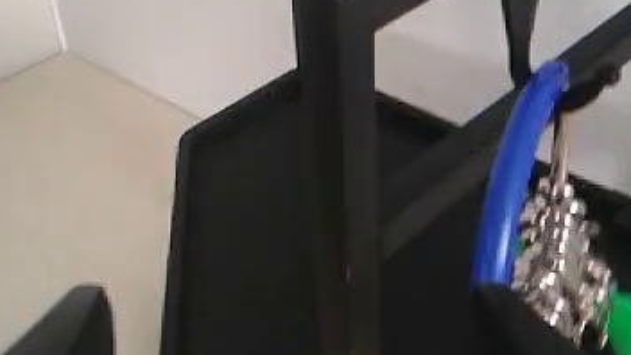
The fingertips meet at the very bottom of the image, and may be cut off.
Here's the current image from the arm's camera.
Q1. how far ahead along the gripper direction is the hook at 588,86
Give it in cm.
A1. 10.5 cm in the pointing direction.

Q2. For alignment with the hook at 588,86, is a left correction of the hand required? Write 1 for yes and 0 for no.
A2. 0

